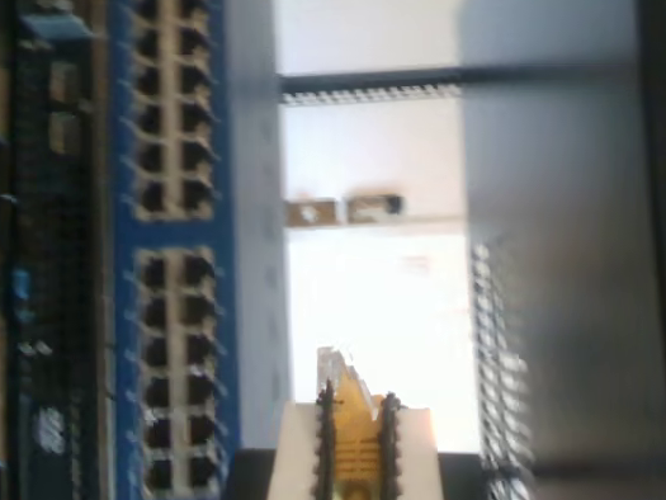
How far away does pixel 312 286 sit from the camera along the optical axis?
2.109 m

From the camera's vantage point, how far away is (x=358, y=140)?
2.127 metres

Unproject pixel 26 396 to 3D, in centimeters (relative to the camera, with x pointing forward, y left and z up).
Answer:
(27.1, 10.5, -5.0)

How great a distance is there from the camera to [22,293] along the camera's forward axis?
0.275 meters

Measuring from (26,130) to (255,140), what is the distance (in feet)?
0.362

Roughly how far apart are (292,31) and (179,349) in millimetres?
2071

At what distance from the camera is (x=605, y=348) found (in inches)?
14.37

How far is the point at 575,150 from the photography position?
398 mm

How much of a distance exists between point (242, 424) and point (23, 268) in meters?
0.095

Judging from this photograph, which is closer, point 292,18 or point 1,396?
point 1,396

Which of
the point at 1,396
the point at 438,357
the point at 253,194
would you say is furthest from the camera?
the point at 438,357

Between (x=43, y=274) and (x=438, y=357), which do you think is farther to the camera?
(x=438, y=357)

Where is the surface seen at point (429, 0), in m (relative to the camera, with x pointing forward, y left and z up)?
(2.225, -0.277, 0.716)

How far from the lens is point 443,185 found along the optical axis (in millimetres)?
2095

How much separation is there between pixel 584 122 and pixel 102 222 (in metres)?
0.239

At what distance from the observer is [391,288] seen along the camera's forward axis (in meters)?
2.086

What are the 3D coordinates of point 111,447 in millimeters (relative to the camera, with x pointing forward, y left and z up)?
(276, 78, -69)

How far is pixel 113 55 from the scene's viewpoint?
0.924 ft

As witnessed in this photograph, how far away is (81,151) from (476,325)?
1.664ft

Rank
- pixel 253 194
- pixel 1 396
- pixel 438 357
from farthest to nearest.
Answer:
pixel 438 357 → pixel 253 194 → pixel 1 396

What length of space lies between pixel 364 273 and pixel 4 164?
184.2cm

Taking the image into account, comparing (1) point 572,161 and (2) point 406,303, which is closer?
(1) point 572,161

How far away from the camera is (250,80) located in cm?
35.1
